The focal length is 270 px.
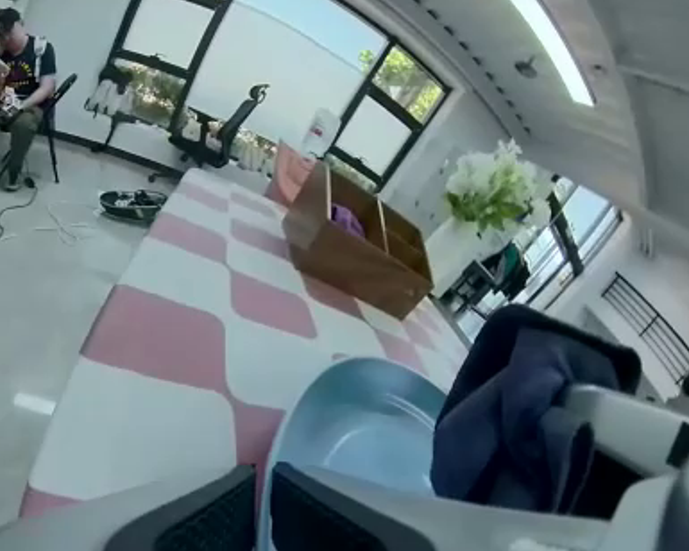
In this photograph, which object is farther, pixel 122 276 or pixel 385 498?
pixel 122 276

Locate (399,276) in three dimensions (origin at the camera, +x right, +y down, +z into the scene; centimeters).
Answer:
(7.4, 0.0, 37.3)

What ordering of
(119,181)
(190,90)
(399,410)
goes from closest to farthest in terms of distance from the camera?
(399,410)
(119,181)
(190,90)

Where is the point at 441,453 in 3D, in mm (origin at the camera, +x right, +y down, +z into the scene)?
(58, 93, 131)

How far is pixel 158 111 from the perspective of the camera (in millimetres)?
2320

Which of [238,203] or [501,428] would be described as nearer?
[501,428]

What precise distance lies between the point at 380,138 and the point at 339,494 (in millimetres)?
3791

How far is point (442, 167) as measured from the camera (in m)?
3.116

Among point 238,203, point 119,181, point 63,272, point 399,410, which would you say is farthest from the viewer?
point 119,181

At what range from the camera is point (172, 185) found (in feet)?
7.498

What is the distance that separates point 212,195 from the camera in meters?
0.365

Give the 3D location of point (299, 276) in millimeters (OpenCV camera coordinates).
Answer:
(-51, 0, 314)

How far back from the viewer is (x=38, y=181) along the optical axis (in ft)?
3.706

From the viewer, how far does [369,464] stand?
148 mm

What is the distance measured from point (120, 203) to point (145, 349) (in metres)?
1.894

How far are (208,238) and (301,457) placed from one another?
22.5 centimetres

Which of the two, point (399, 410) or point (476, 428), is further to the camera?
point (399, 410)

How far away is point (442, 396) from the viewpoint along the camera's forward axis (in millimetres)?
208

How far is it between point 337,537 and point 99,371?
0.124 meters

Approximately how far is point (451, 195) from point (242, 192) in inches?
14.55

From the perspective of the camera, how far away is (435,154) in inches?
135.07

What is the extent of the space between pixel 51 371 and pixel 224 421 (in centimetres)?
97.4

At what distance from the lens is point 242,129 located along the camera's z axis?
2679mm
